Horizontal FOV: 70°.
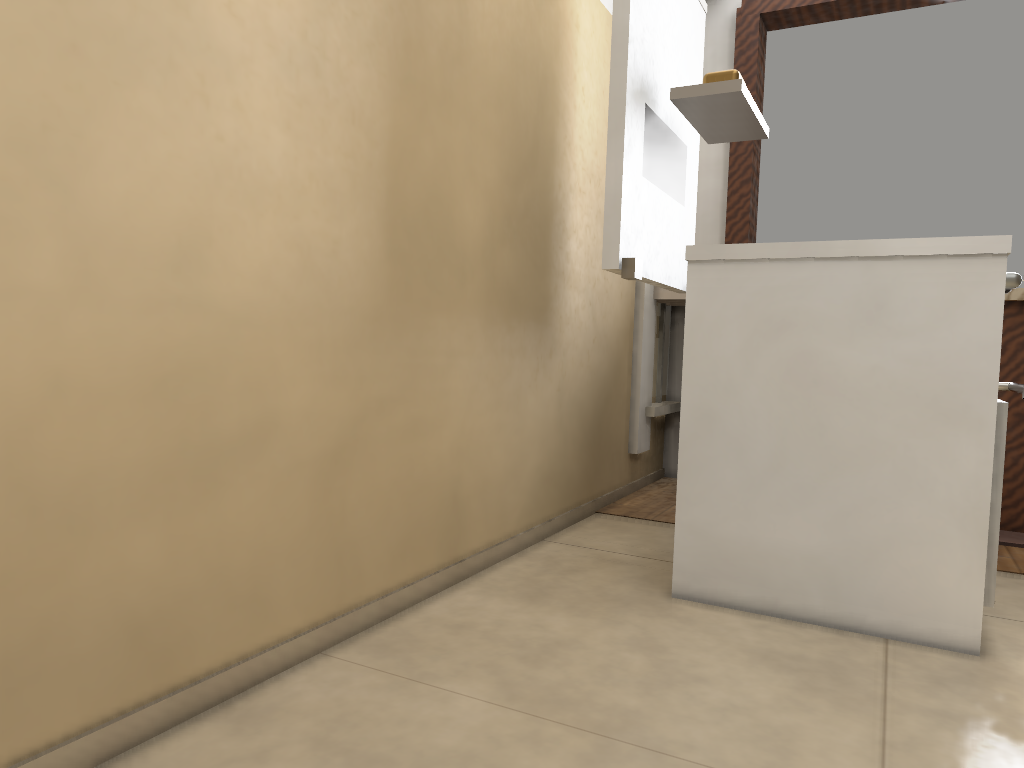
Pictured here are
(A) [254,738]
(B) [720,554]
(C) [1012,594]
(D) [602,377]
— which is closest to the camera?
(A) [254,738]

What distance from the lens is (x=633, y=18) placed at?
181.1cm

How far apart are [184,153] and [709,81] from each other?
1.452m

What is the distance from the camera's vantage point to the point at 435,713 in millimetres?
1191

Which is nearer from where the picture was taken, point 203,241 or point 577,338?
point 203,241

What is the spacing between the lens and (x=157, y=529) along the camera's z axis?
42.82 inches

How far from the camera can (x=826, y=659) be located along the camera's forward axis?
1.461 m

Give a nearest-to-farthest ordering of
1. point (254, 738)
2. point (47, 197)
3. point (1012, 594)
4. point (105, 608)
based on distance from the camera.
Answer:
point (47, 197) → point (105, 608) → point (254, 738) → point (1012, 594)

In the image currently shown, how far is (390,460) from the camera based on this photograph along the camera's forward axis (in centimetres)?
158.6

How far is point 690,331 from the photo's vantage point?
5.773 feet

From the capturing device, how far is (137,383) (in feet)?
3.431

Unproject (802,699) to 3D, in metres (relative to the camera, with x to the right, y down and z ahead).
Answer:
(0.509, 0.552, 1.286)

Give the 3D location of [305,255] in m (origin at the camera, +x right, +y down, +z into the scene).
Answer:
(-0.373, -0.232, 1.326)

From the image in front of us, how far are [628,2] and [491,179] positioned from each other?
0.534m

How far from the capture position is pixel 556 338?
2.324 metres

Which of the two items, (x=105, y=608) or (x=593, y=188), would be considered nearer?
(x=105, y=608)

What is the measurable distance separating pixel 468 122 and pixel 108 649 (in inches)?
52.95

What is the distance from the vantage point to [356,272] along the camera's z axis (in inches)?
57.21

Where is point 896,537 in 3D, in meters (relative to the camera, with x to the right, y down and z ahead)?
(0.821, 0.328, 1.568)

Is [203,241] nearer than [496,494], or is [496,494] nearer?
[203,241]

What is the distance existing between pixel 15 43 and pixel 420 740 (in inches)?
42.29

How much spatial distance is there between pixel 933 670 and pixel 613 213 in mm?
1198

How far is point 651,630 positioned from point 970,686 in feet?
1.944
